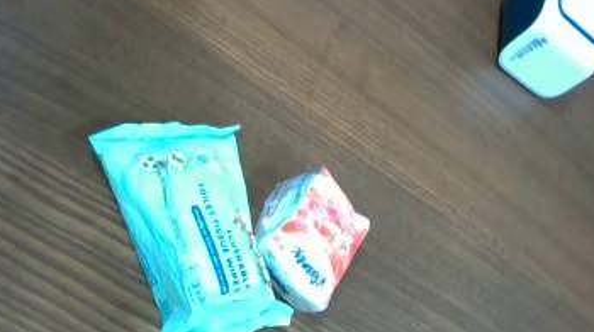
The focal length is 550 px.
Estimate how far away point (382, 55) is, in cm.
44.0
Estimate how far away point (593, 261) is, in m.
0.527
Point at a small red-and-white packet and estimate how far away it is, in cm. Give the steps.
Pixel: (311, 227)
Opposite edges: (262, 212), (350, 260)
Span in the image = √((350 − 262)² + (260 − 212)²) = 100 px
Physical span ≈ 5.9 cm
Depth = focal length × physical span ÷ span in the image = 550 × 5.9 ÷ 100 = 32.5 cm
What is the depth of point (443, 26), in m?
0.494
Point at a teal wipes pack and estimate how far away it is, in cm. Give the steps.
Pixel: (172, 161)
Opposite edges: (137, 248), (248, 213)
Span in the image = √((248 − 137)² + (248 − 213)²) = 116 px
Physical span ≈ 6.0 cm
Depth = focal length × physical span ÷ span in the image = 550 × 6.0 ÷ 116 = 28.4 cm
